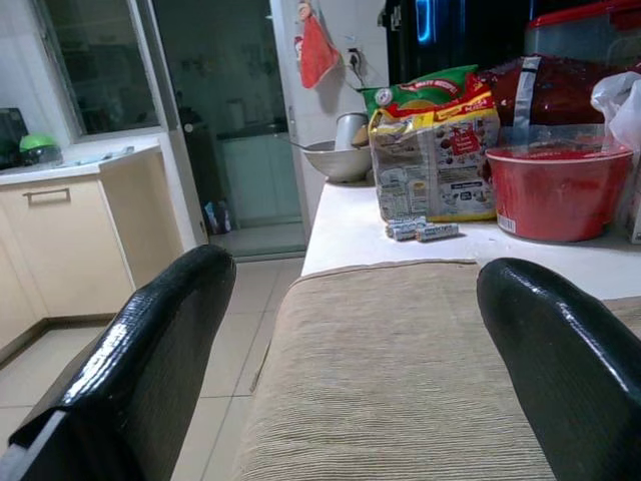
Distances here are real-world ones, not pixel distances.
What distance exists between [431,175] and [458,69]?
171 millimetres

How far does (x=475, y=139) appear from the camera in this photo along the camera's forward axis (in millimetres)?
432

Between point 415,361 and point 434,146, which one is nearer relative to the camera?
point 415,361

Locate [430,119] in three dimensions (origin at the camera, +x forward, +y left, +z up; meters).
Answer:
(0.451, -0.119, 0.134)

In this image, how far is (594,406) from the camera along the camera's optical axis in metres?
0.06

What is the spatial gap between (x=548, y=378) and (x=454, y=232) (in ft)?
1.22

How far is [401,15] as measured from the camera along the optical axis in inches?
21.89

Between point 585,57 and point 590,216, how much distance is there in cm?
22.5

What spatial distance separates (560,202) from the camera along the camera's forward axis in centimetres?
36.6

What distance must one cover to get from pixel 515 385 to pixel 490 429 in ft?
0.40

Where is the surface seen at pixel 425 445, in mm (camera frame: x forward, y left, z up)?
(185, -47, -96)

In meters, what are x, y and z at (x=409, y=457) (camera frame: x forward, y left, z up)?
(0.180, -0.038, -0.098)

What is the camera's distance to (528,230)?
1.286 feet

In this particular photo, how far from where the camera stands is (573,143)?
40.0cm

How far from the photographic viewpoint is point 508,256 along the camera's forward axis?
0.38 m

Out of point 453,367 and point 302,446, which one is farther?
point 453,367

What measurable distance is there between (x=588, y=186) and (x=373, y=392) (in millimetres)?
279

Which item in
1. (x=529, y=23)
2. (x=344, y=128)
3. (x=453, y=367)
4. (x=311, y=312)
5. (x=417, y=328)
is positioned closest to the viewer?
(x=453, y=367)

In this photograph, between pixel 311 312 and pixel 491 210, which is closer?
pixel 311 312

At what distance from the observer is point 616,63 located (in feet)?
1.48

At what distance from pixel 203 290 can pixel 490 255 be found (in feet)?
1.14

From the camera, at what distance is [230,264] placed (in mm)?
102

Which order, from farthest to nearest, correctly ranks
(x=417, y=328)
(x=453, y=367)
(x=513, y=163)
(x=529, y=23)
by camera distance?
(x=529, y=23) > (x=513, y=163) > (x=417, y=328) > (x=453, y=367)
